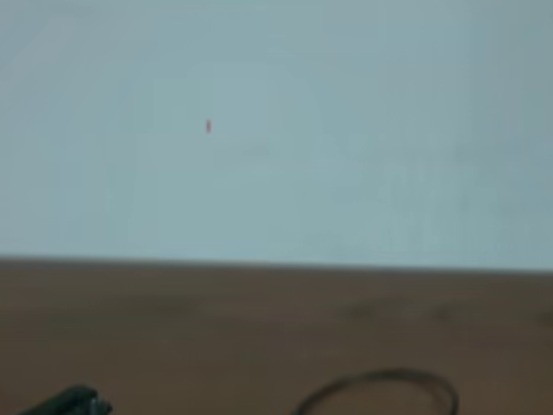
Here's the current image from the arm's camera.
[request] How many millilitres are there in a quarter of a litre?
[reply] 250 millilitres
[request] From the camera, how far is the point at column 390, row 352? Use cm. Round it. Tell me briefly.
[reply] Roughly 50 cm from the viewpoint.
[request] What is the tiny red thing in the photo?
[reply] It looks like a small upright mark on the pale surface.
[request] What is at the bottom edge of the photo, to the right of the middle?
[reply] A thin, dark, cable-like loop
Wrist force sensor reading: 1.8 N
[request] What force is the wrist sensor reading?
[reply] The wrist sensor is reading 1.8 N.
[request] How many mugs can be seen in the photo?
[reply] None
